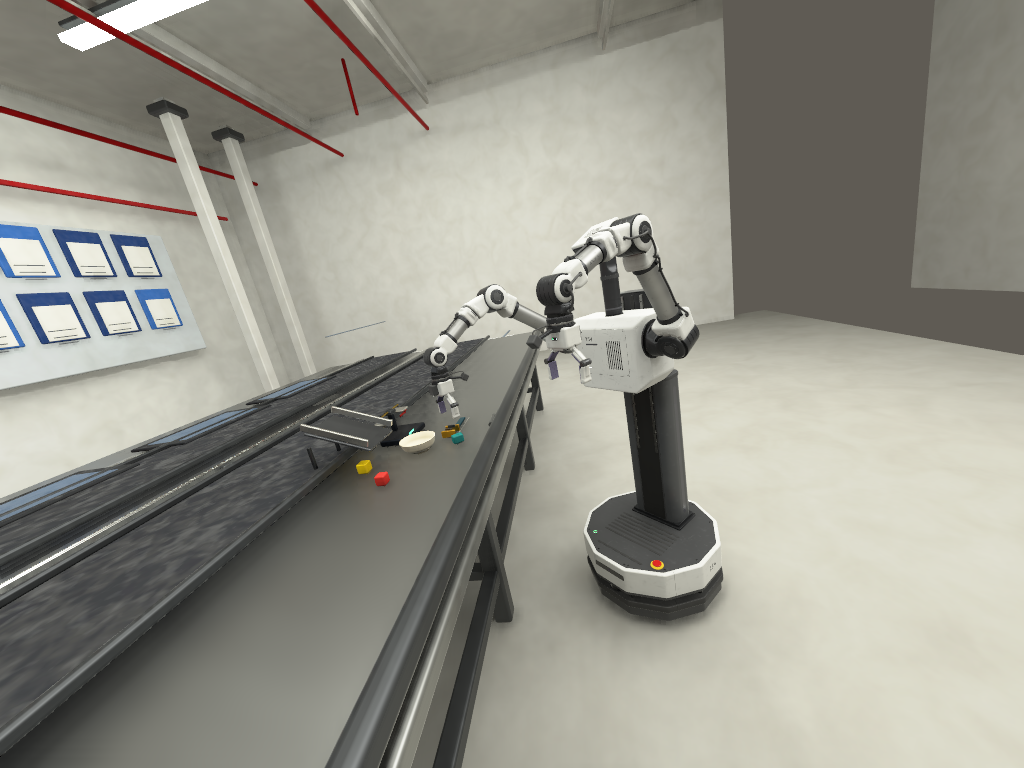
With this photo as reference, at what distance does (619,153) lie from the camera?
6307 millimetres

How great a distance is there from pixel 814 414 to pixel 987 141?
19.401ft

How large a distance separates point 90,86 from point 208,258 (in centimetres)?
258.5

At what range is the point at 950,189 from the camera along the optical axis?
5.586 metres

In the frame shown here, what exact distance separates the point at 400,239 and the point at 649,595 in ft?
24.118

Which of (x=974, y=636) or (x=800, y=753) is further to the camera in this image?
(x=974, y=636)

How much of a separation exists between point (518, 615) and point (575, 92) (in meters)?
7.490

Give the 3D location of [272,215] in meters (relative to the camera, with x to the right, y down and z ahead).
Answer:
(-4.810, -3.384, 7.399)

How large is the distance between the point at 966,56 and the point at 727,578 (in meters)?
8.403

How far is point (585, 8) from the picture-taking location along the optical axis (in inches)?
208.95

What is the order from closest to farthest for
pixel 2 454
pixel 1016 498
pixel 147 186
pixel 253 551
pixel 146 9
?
pixel 253 551
pixel 1016 498
pixel 146 9
pixel 2 454
pixel 147 186

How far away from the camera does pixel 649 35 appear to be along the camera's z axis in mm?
5803

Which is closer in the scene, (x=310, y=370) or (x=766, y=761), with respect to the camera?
(x=766, y=761)

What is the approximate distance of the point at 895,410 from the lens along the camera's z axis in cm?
264.0

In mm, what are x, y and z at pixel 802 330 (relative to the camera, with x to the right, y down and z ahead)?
(4058, -747, 5147)

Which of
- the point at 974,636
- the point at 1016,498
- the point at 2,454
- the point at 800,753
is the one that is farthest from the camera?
the point at 2,454

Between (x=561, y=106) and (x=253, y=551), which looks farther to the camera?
(x=561, y=106)

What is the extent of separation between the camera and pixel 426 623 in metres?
0.609

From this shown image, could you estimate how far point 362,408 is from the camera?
1.991m

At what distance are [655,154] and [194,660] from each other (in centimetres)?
770.5

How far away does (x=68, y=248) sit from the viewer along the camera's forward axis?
15.590 feet

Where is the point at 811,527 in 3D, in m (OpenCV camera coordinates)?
(1.437, 0.688, 1.767)

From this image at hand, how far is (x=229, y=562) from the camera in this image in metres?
0.928
